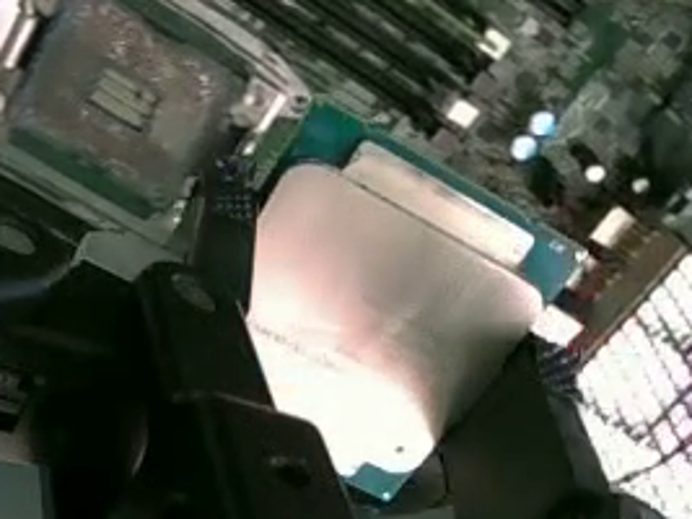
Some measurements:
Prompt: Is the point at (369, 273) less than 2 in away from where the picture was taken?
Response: No.

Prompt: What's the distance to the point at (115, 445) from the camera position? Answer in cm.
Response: Close to 10.3 cm.

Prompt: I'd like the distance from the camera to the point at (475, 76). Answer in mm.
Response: That's 321 mm.

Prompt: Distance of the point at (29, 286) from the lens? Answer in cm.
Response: Around 10.1 cm.

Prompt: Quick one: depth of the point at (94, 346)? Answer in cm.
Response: About 10.4 cm.

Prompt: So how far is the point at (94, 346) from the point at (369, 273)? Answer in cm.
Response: It's about 4.9 cm.

